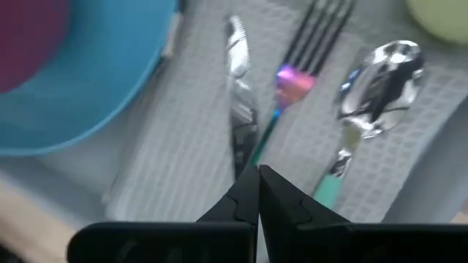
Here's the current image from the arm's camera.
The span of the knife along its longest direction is 0.10 m.
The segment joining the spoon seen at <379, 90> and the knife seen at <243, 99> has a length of 0.08 m.
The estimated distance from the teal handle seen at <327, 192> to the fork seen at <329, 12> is 0.12 m.
